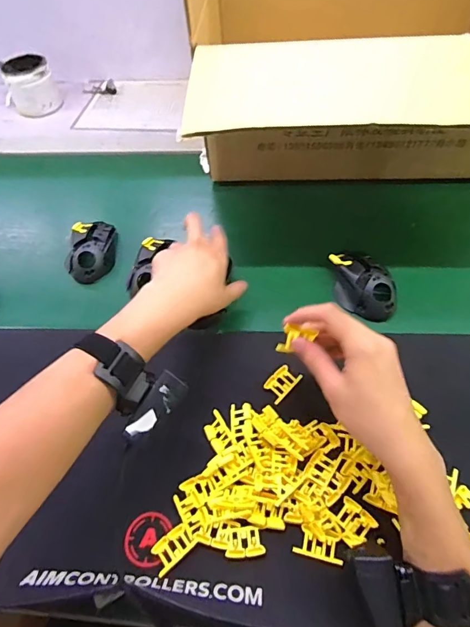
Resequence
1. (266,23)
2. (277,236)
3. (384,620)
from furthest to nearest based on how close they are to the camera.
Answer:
(266,23) → (277,236) → (384,620)

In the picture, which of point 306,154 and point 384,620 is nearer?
point 384,620

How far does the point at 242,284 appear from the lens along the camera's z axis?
50.9 cm

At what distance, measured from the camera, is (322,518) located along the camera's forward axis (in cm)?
40.0

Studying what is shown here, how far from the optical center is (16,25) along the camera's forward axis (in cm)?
99.8

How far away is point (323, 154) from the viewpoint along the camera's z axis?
0.650 meters

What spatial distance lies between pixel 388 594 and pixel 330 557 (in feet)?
0.214

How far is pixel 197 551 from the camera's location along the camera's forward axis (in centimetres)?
39.3

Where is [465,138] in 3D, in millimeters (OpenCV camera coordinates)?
(343, -261, 617)

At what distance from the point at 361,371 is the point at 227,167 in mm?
452

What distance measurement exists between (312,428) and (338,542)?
0.349ft

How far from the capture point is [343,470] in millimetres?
421

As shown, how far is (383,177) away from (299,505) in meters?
0.527

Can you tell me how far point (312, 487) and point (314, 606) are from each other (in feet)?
0.318

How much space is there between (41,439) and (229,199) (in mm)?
540

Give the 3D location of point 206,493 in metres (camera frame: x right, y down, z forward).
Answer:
(-0.028, 0.180, 0.420)

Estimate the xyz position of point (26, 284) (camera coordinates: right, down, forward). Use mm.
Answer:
(-311, -44, 614)

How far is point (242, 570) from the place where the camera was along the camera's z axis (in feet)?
1.261

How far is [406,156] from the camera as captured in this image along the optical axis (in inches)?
25.43

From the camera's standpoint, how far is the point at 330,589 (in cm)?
37.7

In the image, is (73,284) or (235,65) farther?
(73,284)

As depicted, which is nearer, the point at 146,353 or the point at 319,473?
the point at 146,353

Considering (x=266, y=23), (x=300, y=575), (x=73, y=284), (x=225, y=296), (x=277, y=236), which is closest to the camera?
(x=300, y=575)
